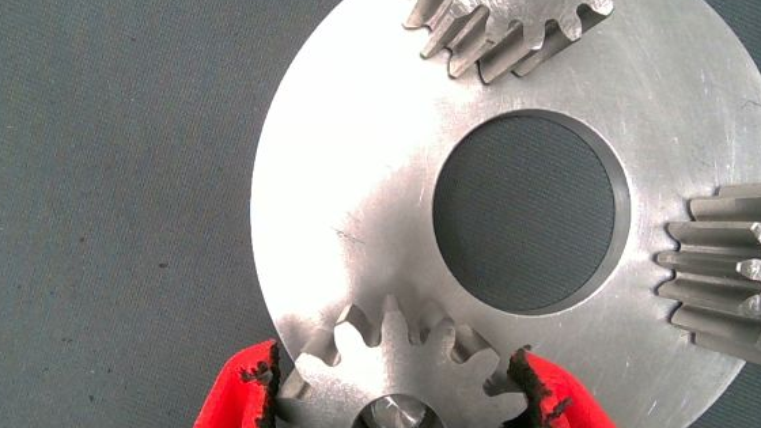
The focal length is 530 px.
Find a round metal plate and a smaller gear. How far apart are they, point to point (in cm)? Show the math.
Round metal plate: pixel (661, 88), depth ≈ 13.0 cm
Smaller gear: pixel (718, 265), depth ≈ 11.4 cm
Offset in the image plane ≈ 4.3 cm
Depth offset = 13.0 − 11.4 = 1.6 cm
Straight-line distance = √(offset in the image plane² + depth offset²) = √(4.3² + 1.6²) = 4.6 cm
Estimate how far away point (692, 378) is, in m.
0.13
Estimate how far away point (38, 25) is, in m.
0.13
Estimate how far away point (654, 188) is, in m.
0.13
